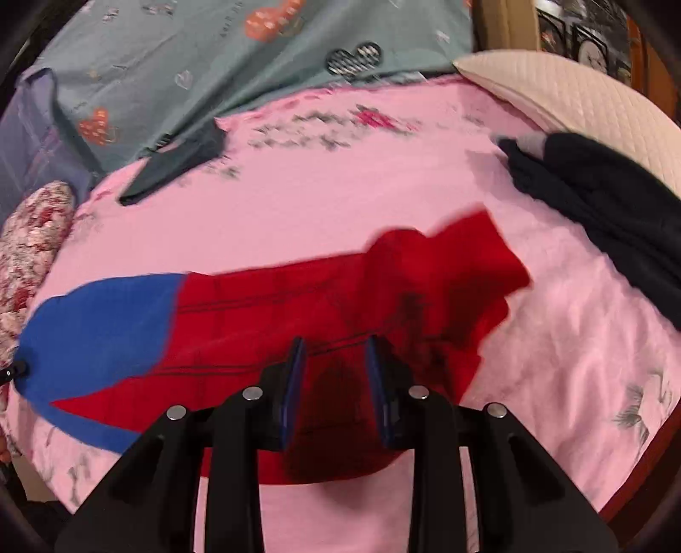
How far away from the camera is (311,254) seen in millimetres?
206

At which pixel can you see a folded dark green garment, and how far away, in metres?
(179,162), 0.387 metres

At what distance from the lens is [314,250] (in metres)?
0.209

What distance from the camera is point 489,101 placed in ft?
1.325

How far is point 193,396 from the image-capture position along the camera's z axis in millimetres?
125

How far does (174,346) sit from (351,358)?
0.125 m

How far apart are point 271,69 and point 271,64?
12mm

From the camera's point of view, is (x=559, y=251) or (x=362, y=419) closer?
(x=362, y=419)

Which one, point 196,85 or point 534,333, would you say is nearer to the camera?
point 534,333

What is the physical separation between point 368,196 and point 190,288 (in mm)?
181

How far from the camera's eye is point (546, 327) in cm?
12.7

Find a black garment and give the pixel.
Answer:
(605, 213)

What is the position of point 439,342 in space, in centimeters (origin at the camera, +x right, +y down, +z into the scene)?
(4.8, 3.0, 11.3)

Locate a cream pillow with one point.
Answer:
(588, 102)

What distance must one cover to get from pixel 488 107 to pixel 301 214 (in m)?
0.484

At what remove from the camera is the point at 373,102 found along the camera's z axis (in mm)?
427

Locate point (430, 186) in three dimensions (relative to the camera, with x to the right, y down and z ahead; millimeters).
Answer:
(97, -95, 249)

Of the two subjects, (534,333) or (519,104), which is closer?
(534,333)

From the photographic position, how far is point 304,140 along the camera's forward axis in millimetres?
357

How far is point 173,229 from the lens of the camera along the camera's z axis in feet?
0.943
